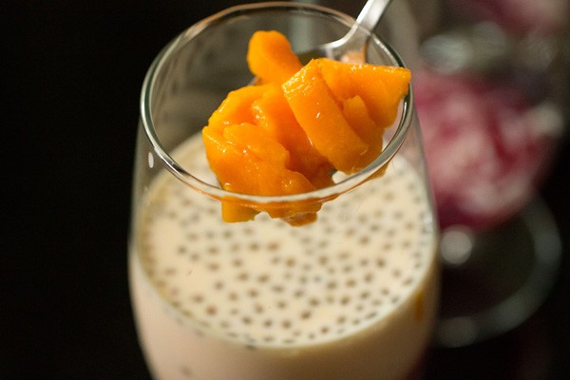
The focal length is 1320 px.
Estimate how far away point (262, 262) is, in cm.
32.3
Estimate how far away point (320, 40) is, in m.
0.343
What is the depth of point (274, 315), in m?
0.313
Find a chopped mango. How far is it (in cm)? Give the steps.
Location: (297, 127)
Endpoints: (218, 179), (404, 68)
Span in the image = √((404 − 218)² + (179 − 68)²) = 217 px
True span ≈ 4.6 cm
Distance = focal length × true span / span in the image = 1320 × 4.6 / 217 = 28.0 cm
